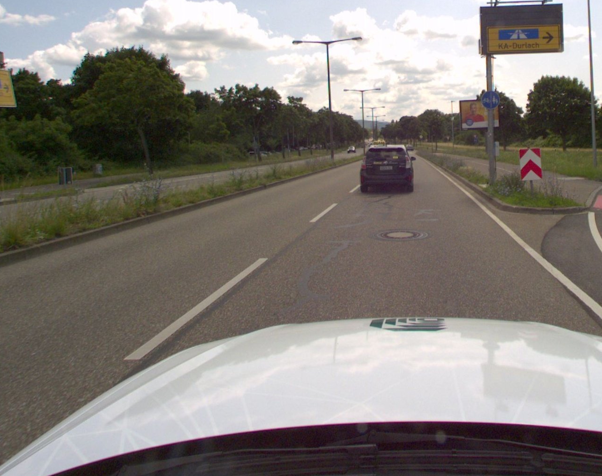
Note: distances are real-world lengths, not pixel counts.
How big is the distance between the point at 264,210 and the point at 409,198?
13.8 feet

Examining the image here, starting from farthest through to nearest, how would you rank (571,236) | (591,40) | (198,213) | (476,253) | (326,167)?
(326,167)
(591,40)
(198,213)
(571,236)
(476,253)

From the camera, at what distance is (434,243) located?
699 cm

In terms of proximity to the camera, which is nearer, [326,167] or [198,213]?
[198,213]

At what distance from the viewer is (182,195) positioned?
14.0m

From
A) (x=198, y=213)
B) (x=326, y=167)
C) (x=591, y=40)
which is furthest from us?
(x=326, y=167)

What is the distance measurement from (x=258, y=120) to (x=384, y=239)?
185 feet

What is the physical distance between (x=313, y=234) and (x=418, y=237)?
6.12ft

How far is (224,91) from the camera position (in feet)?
193

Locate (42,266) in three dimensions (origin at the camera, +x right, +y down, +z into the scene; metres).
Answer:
(-3.38, 0.29, 7.32)

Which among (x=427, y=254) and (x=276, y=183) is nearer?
(x=427, y=254)

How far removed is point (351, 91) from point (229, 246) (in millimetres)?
62958

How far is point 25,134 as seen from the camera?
128 ft

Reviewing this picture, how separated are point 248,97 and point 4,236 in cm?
5245

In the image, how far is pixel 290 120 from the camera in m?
70.5

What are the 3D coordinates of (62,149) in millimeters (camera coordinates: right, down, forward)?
(-18098, -7200, 40027)

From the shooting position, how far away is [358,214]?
10.4 metres

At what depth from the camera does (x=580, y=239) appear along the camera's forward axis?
664cm

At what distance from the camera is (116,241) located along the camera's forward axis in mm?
8805

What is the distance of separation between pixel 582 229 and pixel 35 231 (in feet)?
29.4

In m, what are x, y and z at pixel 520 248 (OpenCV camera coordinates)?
(3.27, 0.21, 6.43)

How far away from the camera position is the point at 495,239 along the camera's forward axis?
705cm
